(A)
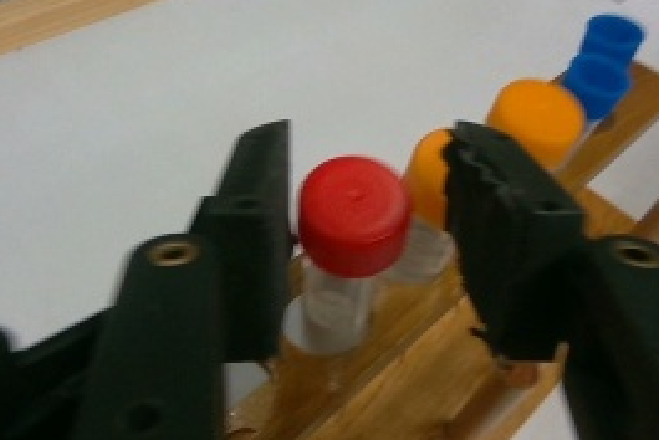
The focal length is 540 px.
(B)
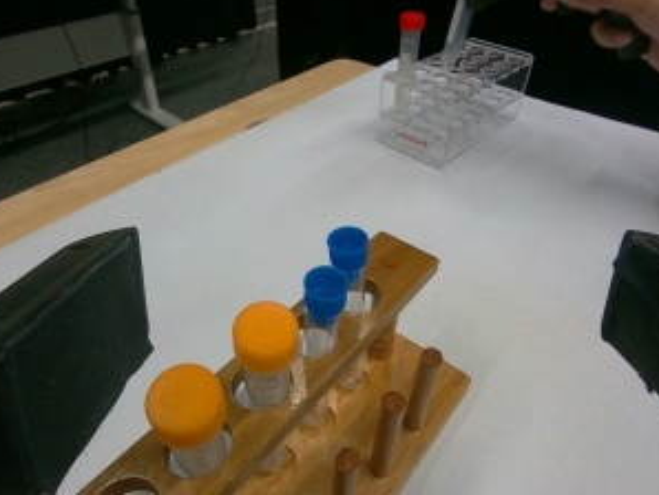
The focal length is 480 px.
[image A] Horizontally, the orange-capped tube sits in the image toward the right.
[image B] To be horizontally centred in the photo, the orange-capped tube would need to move right.
